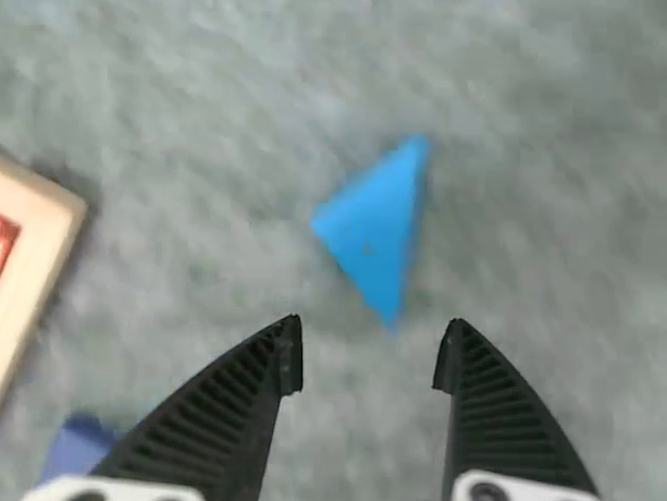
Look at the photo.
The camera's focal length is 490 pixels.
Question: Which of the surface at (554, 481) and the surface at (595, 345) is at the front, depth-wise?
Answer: the surface at (554, 481)

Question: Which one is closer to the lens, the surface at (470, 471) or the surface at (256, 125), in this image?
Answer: the surface at (470, 471)

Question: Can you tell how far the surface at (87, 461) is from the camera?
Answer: 5.5 in

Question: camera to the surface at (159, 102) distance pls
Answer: 4.7 in

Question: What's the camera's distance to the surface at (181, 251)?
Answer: 5.1 in

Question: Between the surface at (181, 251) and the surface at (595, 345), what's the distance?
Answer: 4.8 in

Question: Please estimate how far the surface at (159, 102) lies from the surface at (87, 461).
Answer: 4.0 in

